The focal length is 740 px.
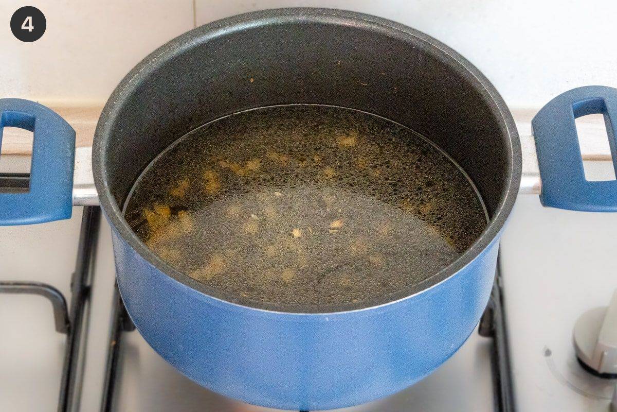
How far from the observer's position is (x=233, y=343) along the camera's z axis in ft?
1.80

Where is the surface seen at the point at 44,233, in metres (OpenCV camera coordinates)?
(-0.31, 0.03, 0.86)

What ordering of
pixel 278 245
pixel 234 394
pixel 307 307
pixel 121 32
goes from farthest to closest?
1. pixel 121 32
2. pixel 278 245
3. pixel 234 394
4. pixel 307 307

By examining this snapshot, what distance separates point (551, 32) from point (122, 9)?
494 millimetres

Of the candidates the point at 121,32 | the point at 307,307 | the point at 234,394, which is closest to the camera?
the point at 307,307

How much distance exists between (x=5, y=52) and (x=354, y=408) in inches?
22.1

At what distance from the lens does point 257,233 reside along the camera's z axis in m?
0.74

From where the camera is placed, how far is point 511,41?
87cm

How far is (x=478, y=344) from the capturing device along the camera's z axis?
0.79 metres

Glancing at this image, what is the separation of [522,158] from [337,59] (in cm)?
24

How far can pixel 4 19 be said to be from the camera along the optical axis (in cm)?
83

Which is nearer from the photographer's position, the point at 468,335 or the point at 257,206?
the point at 468,335

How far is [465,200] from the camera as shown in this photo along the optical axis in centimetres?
77

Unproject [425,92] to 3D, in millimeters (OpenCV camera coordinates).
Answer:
(120, -116, 763)

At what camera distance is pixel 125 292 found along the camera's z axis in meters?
0.64

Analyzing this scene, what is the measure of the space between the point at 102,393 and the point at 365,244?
0.30 meters

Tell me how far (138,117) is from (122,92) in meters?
0.07

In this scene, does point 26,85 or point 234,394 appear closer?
point 234,394

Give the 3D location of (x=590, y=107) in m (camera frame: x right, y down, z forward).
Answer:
(0.26, -0.09, 0.68)

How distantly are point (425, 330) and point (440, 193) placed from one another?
9.7 inches

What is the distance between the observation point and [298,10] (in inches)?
28.6

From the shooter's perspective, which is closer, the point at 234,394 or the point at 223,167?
the point at 234,394

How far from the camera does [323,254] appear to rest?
72 cm
